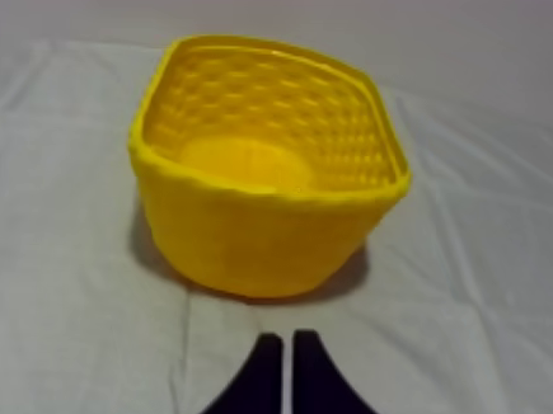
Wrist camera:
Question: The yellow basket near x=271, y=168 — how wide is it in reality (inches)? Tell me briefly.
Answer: 6.4 inches

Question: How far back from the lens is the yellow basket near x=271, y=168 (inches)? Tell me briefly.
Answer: The yellow basket near x=271, y=168 sits about 17.9 inches away.

